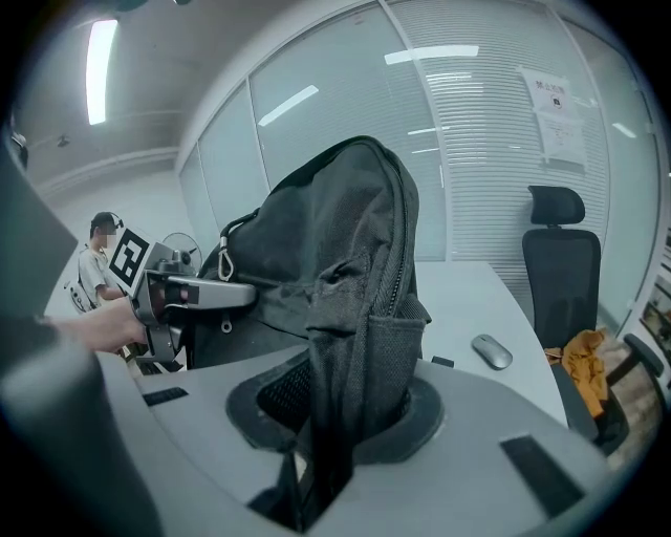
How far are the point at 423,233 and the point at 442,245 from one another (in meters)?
0.118

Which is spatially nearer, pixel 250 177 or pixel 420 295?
pixel 420 295

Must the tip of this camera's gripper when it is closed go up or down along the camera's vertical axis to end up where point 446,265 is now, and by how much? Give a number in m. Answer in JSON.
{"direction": "up", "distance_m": 0.057}

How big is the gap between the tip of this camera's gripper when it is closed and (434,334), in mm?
384

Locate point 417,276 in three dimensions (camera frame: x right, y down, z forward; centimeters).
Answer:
(35.9, 4.3, 64.9)

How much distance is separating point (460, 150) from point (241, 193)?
60.76 inches

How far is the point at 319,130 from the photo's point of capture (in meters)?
0.722

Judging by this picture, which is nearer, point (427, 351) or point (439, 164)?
point (427, 351)

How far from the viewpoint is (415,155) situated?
58.8 cm

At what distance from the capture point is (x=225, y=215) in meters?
1.427

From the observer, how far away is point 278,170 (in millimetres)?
943

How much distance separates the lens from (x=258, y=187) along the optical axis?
108.0 cm

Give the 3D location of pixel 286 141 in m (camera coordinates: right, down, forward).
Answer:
(-0.312, -0.797, 0.826)

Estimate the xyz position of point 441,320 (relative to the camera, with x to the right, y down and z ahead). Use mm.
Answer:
(302, 154, 390)

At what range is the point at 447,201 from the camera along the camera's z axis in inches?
23.81

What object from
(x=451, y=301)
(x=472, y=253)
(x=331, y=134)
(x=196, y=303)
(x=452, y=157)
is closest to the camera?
(x=196, y=303)

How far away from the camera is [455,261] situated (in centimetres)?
67.8

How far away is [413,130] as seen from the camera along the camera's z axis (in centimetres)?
54.1

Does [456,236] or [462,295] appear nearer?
[462,295]

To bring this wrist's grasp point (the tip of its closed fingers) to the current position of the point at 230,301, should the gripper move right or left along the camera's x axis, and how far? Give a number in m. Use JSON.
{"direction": "left", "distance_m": 0.095}

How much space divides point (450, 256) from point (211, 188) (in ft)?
7.375

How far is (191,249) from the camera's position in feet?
6.119

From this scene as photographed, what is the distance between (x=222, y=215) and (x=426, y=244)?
1882 mm

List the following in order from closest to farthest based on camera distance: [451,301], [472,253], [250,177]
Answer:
[451,301], [472,253], [250,177]

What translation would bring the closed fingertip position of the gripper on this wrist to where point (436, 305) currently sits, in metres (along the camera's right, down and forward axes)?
(0.330, 0.073, 0.344)

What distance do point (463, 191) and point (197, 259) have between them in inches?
117.64

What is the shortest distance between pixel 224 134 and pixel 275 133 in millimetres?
718
